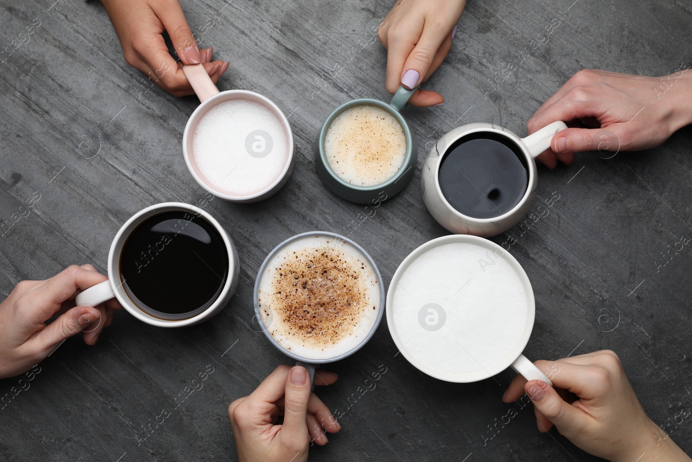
| the small teal cup near (x=392, y=181) width across | 8.3cm. |
| true width of the grey ceramic cup near (x=274, y=340) | 9.7cm. |
| the white mug near (x=456, y=309) grasp width | 11.0cm. |
